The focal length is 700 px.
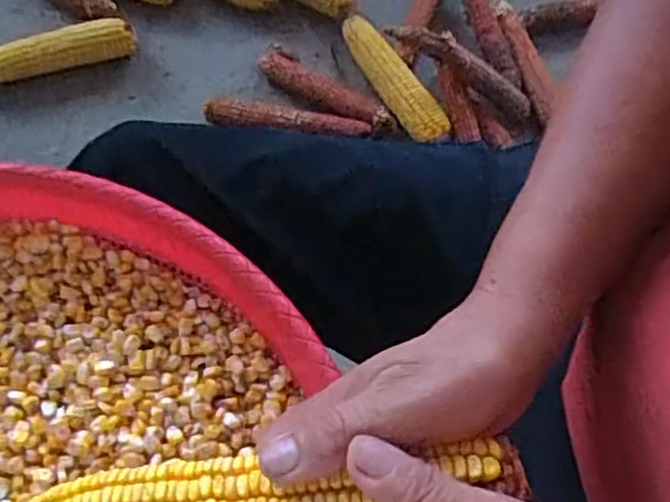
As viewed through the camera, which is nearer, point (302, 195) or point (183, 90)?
point (302, 195)

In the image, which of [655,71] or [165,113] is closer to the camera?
[655,71]

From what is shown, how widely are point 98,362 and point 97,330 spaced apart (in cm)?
2.3

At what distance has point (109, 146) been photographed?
482mm

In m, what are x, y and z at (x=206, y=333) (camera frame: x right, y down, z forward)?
(-0.079, 0.051, 0.423)

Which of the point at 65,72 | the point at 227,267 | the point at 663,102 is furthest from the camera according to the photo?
the point at 65,72

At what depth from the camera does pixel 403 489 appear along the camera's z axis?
0.815 feet

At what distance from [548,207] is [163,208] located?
0.687 ft

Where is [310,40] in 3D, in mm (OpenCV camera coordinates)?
(-33, -280, 943)

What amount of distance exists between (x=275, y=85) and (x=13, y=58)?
0.334 m

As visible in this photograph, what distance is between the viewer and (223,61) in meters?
0.946

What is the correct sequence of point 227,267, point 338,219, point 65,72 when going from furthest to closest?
1. point 65,72
2. point 338,219
3. point 227,267

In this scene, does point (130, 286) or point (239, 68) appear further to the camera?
point (239, 68)

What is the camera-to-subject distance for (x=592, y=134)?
1.045 feet

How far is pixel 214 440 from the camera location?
0.392 meters

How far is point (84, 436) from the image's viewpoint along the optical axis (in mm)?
391

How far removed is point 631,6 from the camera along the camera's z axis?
333 millimetres

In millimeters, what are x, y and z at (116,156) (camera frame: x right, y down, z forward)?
(-147, -63, 471)

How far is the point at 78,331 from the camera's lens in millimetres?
414

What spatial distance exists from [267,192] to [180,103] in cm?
55.4

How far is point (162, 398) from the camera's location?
0.396 meters

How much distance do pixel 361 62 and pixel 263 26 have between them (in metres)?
0.146

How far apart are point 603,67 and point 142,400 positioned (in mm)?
297
